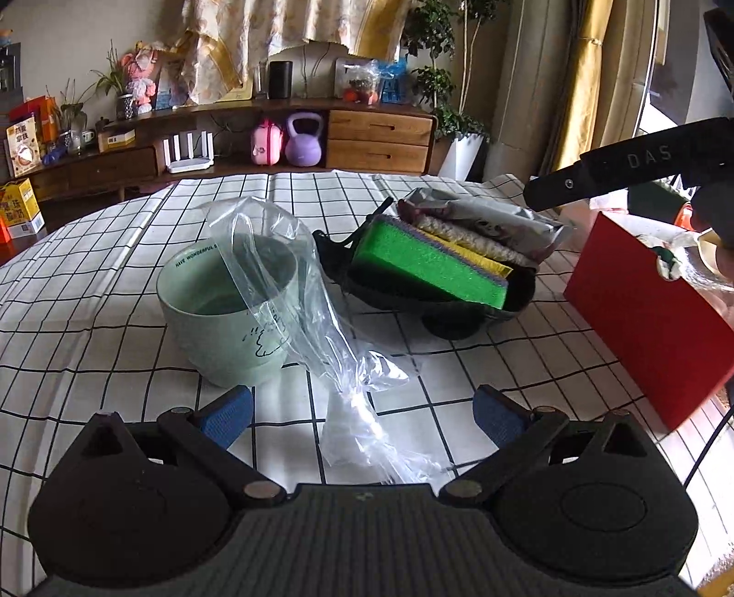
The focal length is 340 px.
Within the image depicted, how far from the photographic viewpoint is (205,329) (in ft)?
0.53

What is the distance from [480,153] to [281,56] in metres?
1.20

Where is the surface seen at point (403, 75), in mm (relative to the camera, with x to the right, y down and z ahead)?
(219, -1248, 1550)

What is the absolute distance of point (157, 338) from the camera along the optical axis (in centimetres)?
23.5

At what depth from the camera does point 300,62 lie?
1456mm

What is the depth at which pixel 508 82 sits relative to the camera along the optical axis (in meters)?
1.40

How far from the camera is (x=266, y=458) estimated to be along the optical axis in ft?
0.58

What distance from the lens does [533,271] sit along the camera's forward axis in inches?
10.40

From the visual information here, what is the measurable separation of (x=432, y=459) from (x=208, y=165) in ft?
5.71

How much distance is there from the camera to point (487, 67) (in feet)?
4.68

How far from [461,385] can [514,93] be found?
178.2cm

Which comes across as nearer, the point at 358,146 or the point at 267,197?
the point at 267,197

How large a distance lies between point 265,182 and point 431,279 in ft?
1.27

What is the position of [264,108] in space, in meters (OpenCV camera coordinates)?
(-0.456, -0.909, 1.348)

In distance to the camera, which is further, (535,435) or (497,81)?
(497,81)

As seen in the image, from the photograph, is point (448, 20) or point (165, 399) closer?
point (165, 399)

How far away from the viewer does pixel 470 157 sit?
164.7 cm

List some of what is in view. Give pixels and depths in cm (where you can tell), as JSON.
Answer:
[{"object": "green-and-purple sponge", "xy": [427, 262], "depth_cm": 21.5}, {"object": "white checked cloth", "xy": [92, 322], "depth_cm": 23.5}, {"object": "red box", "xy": [642, 331], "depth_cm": 23.8}, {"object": "silver pouch", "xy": [496, 216], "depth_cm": 23.8}, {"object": "clear plastic bag", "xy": [294, 285]}, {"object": "black bowl", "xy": [519, 299], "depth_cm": 24.9}]
